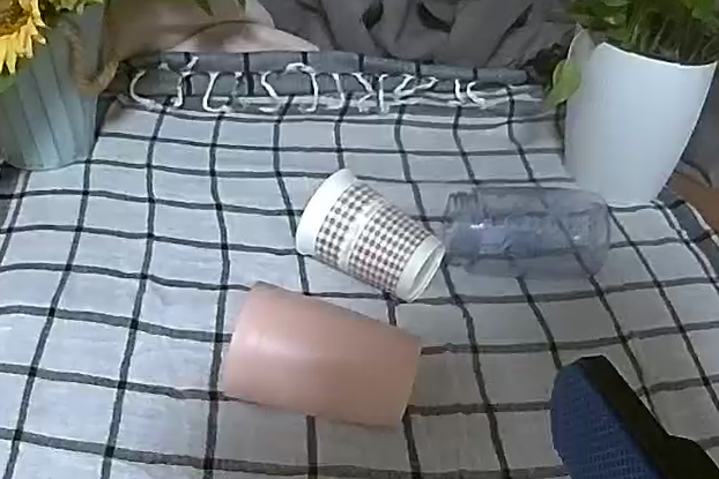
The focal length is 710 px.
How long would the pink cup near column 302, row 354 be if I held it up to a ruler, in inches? 4.2 in
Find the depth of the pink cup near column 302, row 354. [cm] 39.0 cm
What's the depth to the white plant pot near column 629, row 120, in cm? 56.5 cm
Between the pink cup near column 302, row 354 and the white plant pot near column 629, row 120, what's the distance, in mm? 378 mm
